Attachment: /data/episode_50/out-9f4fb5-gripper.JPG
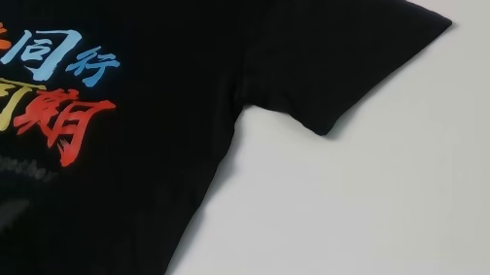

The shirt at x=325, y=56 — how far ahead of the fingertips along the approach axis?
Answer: 13.8 inches ahead.
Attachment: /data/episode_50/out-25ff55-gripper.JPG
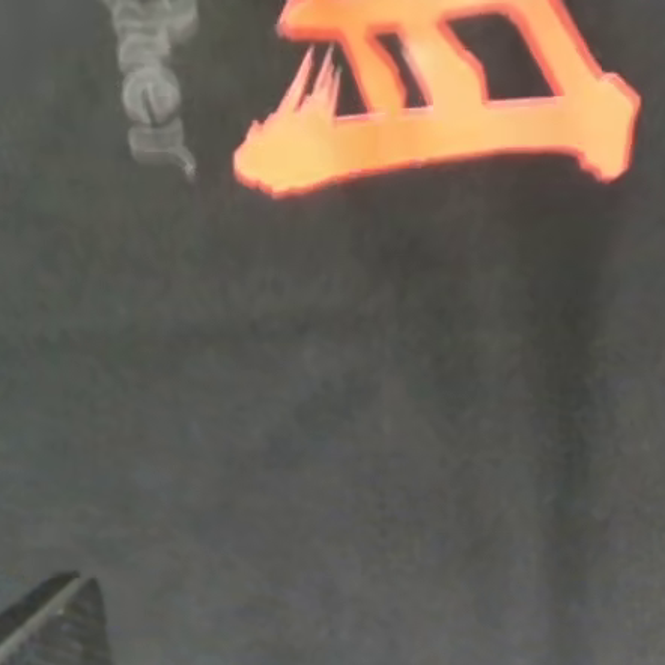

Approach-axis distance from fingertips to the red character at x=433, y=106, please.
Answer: About 2.0 inches, forward only.
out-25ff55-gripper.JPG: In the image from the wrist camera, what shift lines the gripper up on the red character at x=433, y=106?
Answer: 0.1 inches to the left and 2.2 inches up, roughly.
